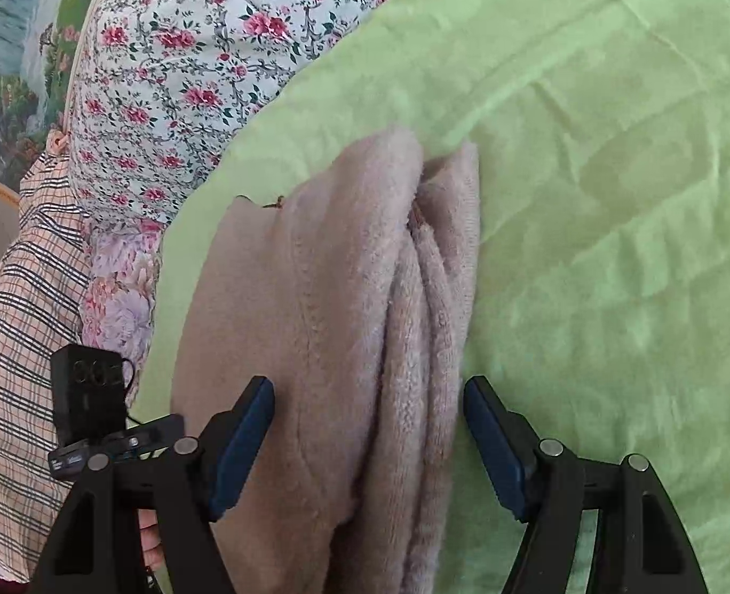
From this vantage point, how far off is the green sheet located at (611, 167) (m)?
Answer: 0.096 m.
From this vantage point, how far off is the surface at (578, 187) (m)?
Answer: 0.107 m.
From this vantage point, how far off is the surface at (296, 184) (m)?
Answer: 0.296 m.
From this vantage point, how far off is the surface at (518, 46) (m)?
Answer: 0.140 m.
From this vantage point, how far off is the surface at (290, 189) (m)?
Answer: 0.302 m.
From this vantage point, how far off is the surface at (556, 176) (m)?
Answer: 0.116 m.
